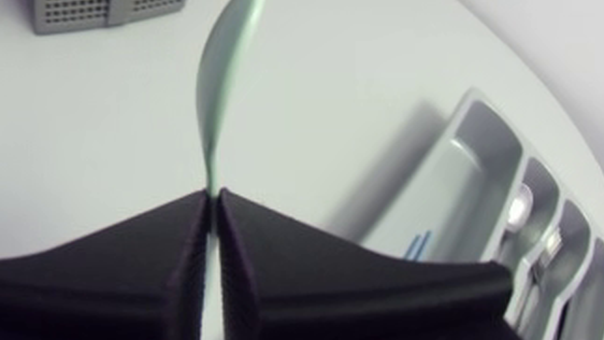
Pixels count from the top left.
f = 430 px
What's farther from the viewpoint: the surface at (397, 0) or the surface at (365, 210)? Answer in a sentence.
When the surface at (397, 0) and the surface at (365, 210) are compared by camera distance, the farther is the surface at (397, 0).
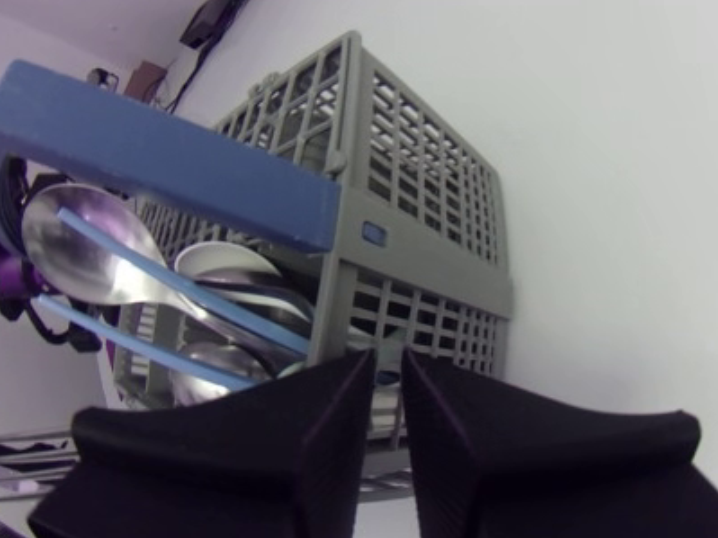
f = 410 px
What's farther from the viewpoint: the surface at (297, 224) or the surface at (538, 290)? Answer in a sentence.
When the surface at (297, 224) and the surface at (538, 290) are compared by camera distance, the farther is the surface at (538, 290).
